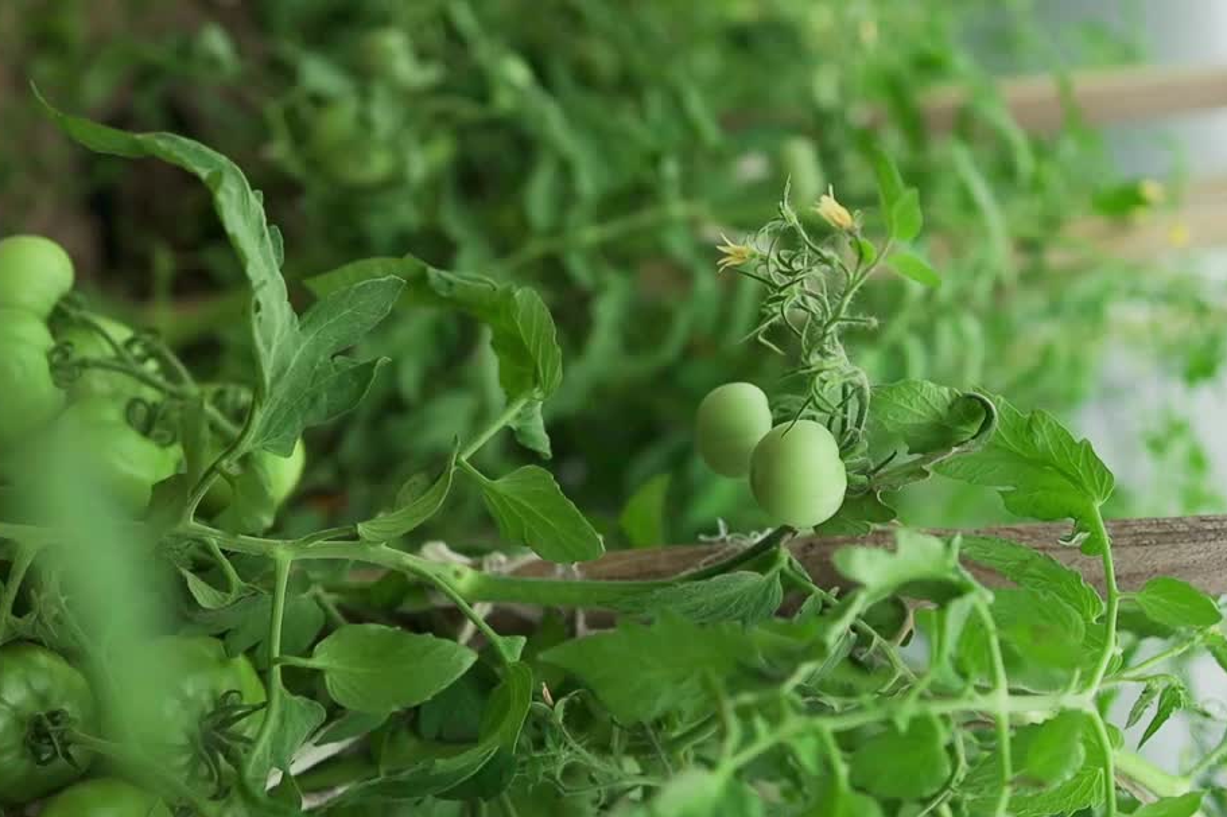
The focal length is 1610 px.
depth to the surface at x=894, y=463:
51.8 centimeters
depth order the tomato cluster near x=82, y=396 vs the green leaf near x=274, y=321 - farther:
the tomato cluster
the tomato calyx near x=224, y=738 z-depth:
51.3 centimeters
the surface at x=539, y=372 range from camera:
53.5 centimeters
camera range to the surface at x=885, y=446:
52.5 centimeters
the surface at x=901, y=407 range from camera:
50.7 centimeters
